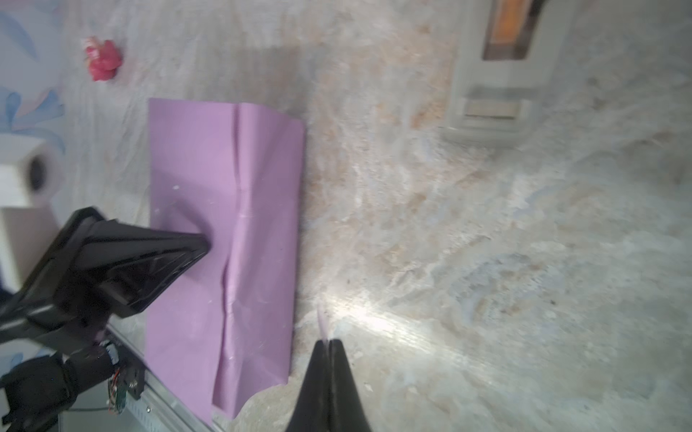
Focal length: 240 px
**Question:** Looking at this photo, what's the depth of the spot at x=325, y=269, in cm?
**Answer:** 24.8 cm

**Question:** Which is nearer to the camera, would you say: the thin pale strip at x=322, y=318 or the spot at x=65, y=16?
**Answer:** The thin pale strip at x=322, y=318

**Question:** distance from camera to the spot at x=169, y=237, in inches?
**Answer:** 7.8 in

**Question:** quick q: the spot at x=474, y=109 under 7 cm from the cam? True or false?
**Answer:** False

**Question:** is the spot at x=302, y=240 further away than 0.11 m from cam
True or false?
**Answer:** True

